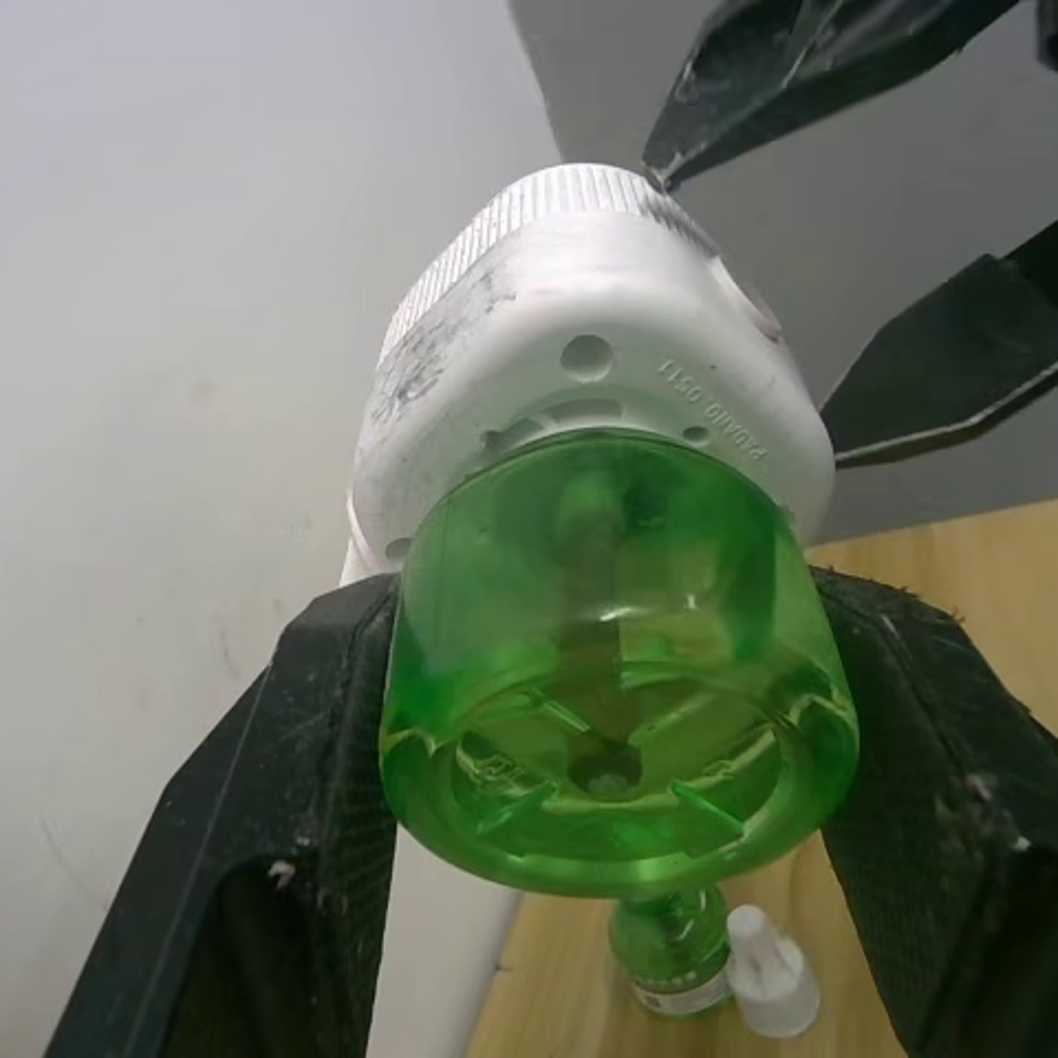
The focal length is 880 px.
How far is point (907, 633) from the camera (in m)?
0.074
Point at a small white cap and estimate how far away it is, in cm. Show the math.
Position in the image: (774, 984)
Endpoints: (729, 987), (802, 957)
Apparent size = √((802 − 729)² + (987 − 957)²) = 79 px
Actual size ≈ 2.5 cm
Distance from the camera = focal length × actual size / apparent size = 880 × 2.5 / 79 = 27.8 cm
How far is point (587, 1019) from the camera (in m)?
0.309
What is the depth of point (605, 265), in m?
0.087
